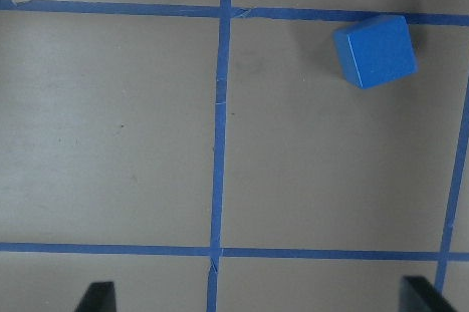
In the wrist camera image, what side-to-side and up-down translation aligns the tool tip with the blue block @ (375, 51)? A rough figure will do.
right: 12cm and up: 9cm

Given the gripper's current pointing direction, how far ahead of the fingertips is the blue block @ (375, 51)? A rough figure will do.
roughly 23cm

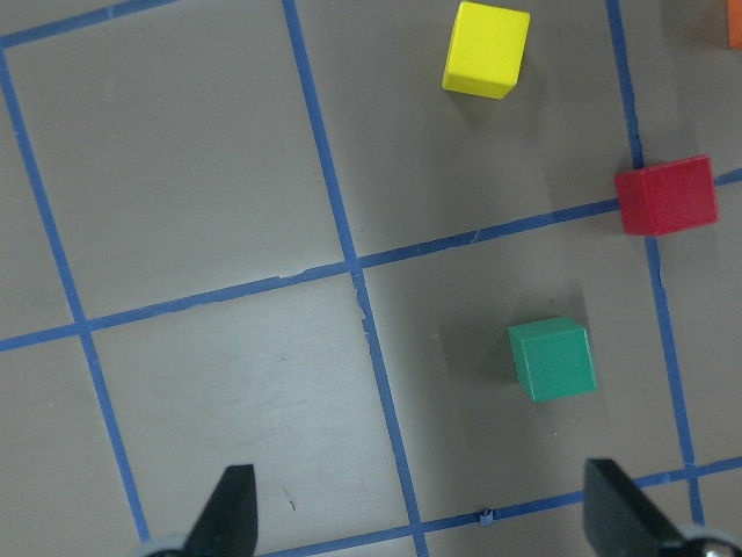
In the wrist camera image, what side-to-side and up-down translation aligns the tool tip with the red block @ (668, 197)? A rough figure will do.
right: 20cm and up: 9cm

Given the gripper's current pointing direction, how far ahead of the fingertips is the red block @ (668, 197)? A rough figure will do.
roughly 24cm

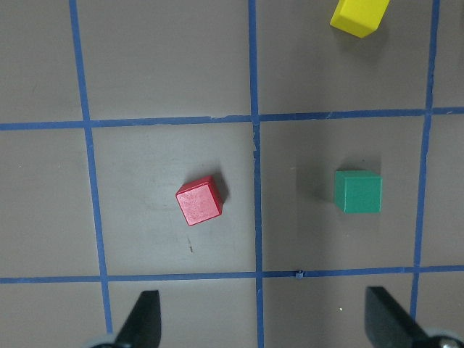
Given the gripper's current pointing direction, how far ahead of the fingertips is the red block @ (199, 199)? A rough figure will do.
roughly 29cm

